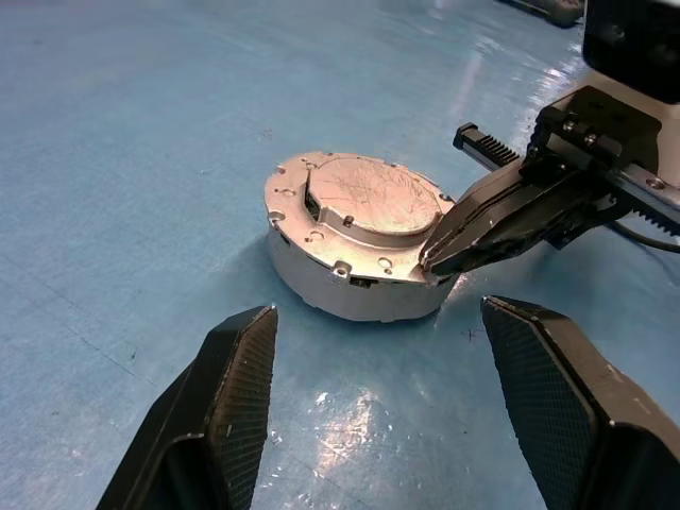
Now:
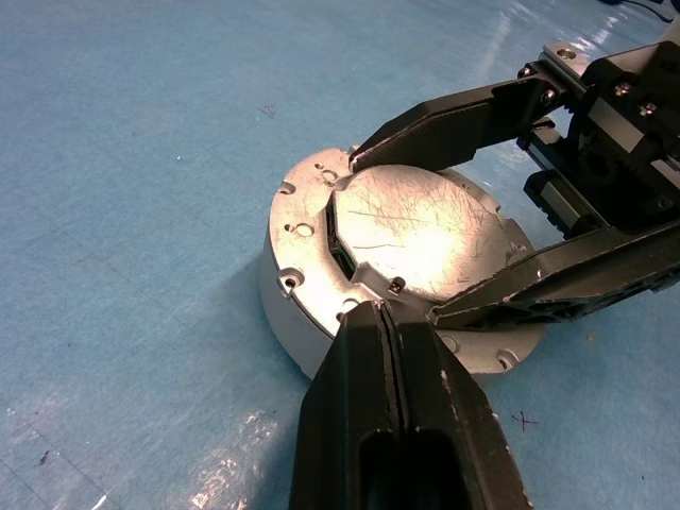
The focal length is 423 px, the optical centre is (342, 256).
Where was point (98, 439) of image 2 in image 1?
[166, 346]
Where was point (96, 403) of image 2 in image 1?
[162, 325]
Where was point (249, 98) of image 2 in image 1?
[251, 125]
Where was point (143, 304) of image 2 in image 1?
[187, 266]
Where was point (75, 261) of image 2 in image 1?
[137, 241]
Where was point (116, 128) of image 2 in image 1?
[153, 153]
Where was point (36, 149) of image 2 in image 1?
[99, 171]
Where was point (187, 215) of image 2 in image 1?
[212, 208]
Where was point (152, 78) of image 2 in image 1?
[176, 116]
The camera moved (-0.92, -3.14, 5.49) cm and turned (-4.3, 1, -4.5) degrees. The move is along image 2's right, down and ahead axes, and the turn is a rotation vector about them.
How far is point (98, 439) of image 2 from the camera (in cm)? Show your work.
Match in image 1: (166, 346)
Lens distortion: small
Without the rotation = (166, 346) rotated by (4.3, -1, 4.5) degrees = (154, 300)
Disparity in y = 300 − 439 = -139 px
Pixels from centre = 300 − 256 = 44 px
Depth = (focal length × move down − pixels from centre × move ahead) ÷ disparity = (423 × (-3.14) − 44 × 5.49) ÷ (-139) = (-1328.22 − 241.56) ÷ (-139) = -1569.78 ÷ (-139) = 11.3 cm
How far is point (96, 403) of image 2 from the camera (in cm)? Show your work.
Match in image 1: (162, 325)
Lens distortion: small
Without the rotation = (162, 325) rotated by (4.3, -1, 4.5) degrees = (151, 279)
Disparity in y = 279 − 403 = -124 px
Pixels from centre = 279 − 256 = 23 px
Depth = (focal length × move down − pixels from centre × move ahead) ÷ disparity = (423 × (-3.14) − 23 × 5.49) ÷ (-124) = (-1328.22 − 126.27) ÷ (-124) = -1454.49 ÷ (-124) = 11.7 cm
